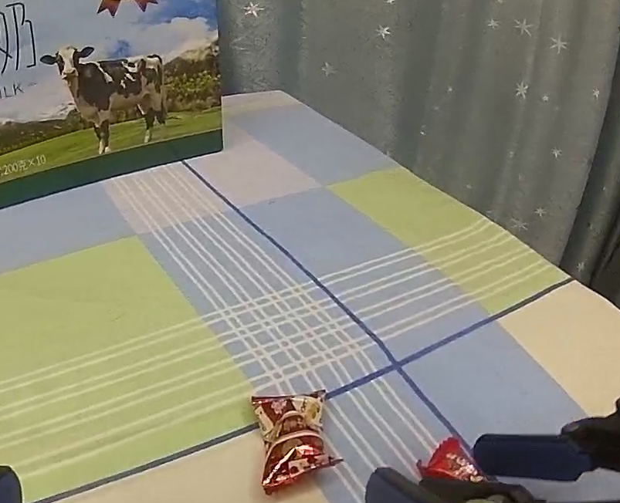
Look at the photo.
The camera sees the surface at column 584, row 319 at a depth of 13.3 inches.
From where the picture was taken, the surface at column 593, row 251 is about 51.2 inches away.
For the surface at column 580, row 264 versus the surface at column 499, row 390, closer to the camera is the surface at column 499, row 390.
